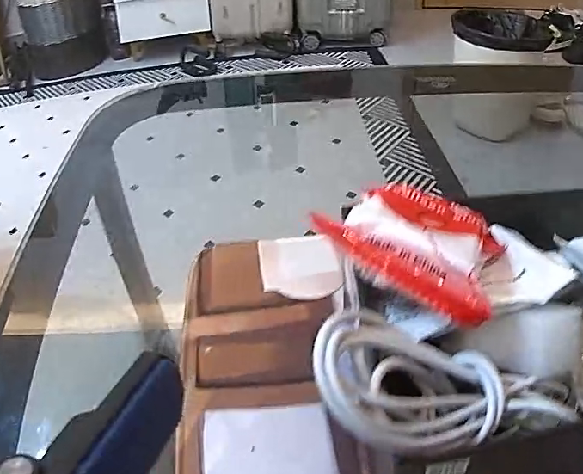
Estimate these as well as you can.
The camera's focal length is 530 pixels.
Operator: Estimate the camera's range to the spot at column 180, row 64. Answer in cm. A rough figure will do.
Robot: 177 cm
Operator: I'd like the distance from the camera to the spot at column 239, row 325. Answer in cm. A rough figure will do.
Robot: 27 cm
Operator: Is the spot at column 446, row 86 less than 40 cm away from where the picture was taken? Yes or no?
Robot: No
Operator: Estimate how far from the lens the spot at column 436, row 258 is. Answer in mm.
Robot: 161 mm
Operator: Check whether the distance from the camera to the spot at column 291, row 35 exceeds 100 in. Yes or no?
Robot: No
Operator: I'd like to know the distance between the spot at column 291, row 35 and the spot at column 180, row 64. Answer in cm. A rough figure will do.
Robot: 42 cm
